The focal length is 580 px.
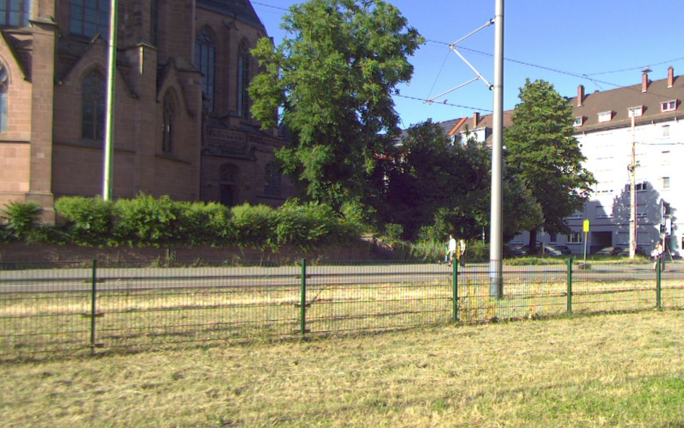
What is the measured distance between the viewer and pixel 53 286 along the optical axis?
15271 mm

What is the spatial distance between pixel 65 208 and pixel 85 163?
21.0 feet

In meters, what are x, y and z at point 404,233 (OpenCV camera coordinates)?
(4.76, 1.43, 43.22)

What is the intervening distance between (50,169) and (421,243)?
2078cm

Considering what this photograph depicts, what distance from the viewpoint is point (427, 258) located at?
118ft

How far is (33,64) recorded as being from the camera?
31.5m

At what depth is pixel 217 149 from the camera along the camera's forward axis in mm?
47585

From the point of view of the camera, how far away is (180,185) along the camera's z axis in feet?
125

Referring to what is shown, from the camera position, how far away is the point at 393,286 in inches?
686

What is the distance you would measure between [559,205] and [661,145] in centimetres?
2023

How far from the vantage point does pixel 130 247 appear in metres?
28.1

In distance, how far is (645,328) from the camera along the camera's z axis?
8373 mm

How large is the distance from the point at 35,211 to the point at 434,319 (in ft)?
75.8

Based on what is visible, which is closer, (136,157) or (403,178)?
(136,157)

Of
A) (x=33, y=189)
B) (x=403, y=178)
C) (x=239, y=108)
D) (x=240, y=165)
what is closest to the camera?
(x=33, y=189)

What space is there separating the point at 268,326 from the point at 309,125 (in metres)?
28.4

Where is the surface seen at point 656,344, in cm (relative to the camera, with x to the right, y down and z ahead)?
(433, 173, 742)

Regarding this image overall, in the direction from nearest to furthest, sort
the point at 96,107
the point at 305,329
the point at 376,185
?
the point at 305,329
the point at 96,107
the point at 376,185

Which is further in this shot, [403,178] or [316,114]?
[403,178]

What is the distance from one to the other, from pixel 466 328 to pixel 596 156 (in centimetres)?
6705

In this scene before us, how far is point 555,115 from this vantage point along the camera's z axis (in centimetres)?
5264

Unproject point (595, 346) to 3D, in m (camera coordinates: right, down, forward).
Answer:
(3.49, 1.75, 7.52)

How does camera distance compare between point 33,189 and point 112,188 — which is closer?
point 33,189
